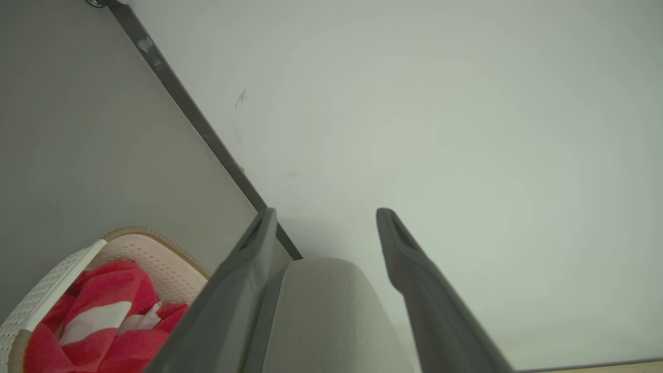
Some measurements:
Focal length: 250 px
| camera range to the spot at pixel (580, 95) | 39 centimetres |
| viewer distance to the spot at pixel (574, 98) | 40 centimetres |
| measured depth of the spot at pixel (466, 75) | 40 centimetres |
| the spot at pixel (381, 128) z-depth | 47 centimetres |
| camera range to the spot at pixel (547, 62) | 38 centimetres |
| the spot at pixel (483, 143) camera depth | 46 centimetres |
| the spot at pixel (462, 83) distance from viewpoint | 41 centimetres |
